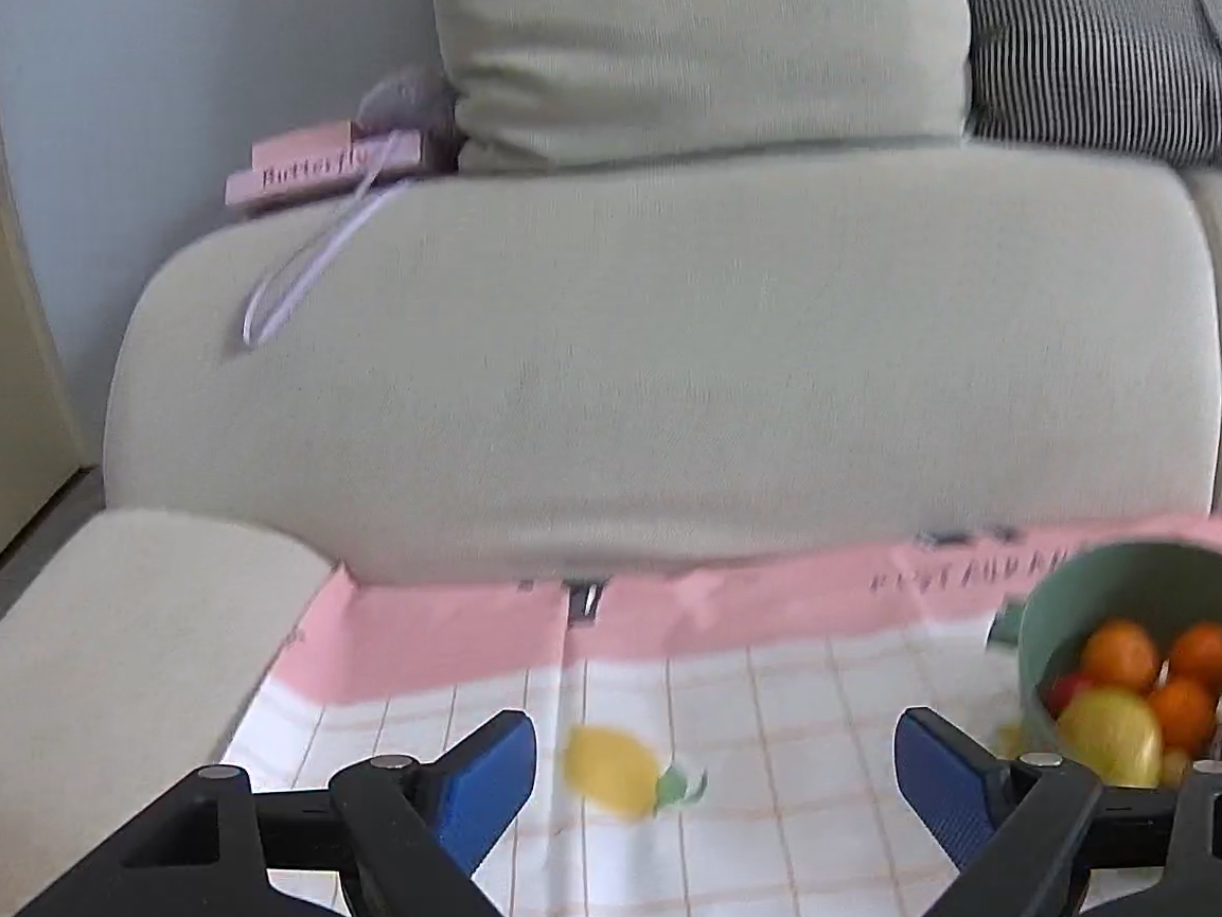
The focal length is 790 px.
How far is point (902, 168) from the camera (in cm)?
55.2
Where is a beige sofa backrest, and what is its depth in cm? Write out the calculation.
Location: (707, 360)
Edges: (644, 174), (674, 563)
Size in the image = √((674 − 644)² + (563 − 174)²) = 390 px
Physical size ≈ 29.2 cm
Depth = focal length × physical size ÷ size in the image = 790 × 29.2 ÷ 390 = 59.1 cm
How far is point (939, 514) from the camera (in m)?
0.585
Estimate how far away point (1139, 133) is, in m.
0.556
